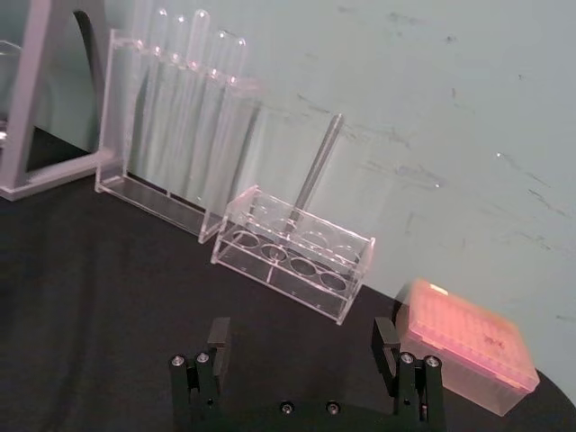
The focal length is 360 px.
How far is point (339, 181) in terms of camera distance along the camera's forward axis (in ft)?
1.342

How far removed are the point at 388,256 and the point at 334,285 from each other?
7.5 centimetres

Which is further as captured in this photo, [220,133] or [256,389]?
[220,133]

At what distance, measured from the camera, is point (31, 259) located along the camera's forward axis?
1.021ft

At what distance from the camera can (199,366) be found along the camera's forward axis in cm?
13.6

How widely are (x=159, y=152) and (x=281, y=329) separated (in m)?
0.287

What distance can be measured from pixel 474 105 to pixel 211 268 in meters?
0.310

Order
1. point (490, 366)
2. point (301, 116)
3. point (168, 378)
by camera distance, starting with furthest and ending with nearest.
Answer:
1. point (301, 116)
2. point (490, 366)
3. point (168, 378)

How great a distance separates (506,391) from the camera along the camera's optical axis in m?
0.320

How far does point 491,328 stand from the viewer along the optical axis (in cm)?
36.0

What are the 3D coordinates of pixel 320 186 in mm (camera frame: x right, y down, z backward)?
(41, -35, -419)

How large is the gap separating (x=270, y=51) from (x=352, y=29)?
0.293 ft

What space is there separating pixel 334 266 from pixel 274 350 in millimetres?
151

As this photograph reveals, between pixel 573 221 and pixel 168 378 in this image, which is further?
pixel 573 221

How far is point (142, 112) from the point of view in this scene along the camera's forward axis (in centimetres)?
44.4

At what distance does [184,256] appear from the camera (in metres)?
0.381

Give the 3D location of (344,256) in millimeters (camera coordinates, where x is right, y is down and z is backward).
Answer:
(71, 49, -435)

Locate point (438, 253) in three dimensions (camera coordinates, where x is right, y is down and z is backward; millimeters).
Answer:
(174, 42, -403)

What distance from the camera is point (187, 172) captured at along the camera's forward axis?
469mm

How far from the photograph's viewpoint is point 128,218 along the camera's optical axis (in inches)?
15.96

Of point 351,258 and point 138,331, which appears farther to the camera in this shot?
point 351,258

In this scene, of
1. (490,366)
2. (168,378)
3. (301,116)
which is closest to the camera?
(168,378)

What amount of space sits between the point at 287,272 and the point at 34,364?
23.9cm
